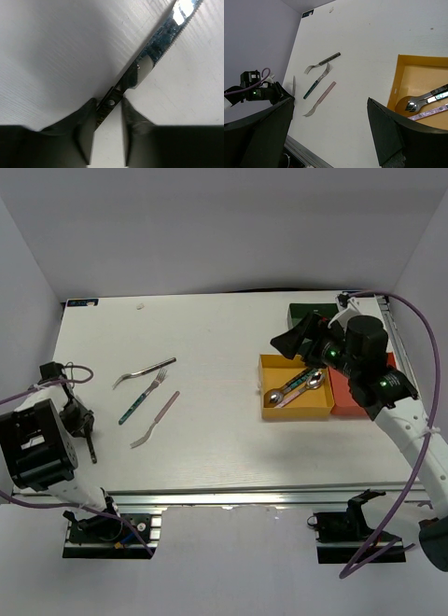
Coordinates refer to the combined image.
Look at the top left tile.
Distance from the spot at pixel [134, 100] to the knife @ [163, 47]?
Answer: 6.1 centimeters
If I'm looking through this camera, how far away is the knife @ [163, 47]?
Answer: 11.1 centimeters
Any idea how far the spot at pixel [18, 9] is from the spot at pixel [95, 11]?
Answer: 5.2 centimeters
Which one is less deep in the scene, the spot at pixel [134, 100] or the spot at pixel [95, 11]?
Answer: the spot at pixel [95, 11]
